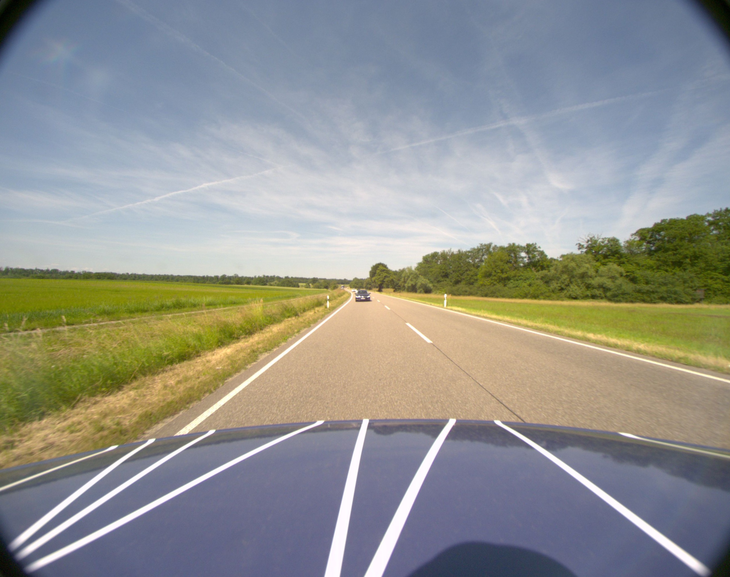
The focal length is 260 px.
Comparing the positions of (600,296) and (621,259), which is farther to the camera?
(621,259)

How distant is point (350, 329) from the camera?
10.9m

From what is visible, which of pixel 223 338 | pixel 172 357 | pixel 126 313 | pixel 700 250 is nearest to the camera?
pixel 172 357

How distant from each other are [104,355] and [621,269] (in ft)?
296

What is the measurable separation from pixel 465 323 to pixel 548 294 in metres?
74.3

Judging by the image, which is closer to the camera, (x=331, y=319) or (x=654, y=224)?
(x=331, y=319)

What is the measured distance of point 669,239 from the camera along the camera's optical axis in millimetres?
68520

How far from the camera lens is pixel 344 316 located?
16.0 m

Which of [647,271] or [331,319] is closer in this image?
[331,319]

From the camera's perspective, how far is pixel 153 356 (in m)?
5.73

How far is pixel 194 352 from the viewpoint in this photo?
671 centimetres

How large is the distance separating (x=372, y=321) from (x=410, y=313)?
4.17 m

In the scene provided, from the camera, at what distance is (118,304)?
14349mm

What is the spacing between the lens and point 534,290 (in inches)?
2839

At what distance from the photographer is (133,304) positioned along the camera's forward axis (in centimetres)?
1444

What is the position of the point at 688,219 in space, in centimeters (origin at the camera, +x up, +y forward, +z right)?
(1975, 7105, 8930)

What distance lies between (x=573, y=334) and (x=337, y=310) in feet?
46.8

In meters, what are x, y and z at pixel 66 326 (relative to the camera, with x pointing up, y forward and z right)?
(-1.39, 10.19, -11.91)

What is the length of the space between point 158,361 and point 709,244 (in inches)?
4153

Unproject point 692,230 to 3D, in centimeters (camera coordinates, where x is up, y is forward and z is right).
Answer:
(1536, 6515, 8292)

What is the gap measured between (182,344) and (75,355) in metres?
1.83

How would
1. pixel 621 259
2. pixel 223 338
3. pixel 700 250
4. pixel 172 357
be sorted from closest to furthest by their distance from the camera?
pixel 172 357
pixel 223 338
pixel 700 250
pixel 621 259

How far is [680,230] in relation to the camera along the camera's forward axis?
219 feet
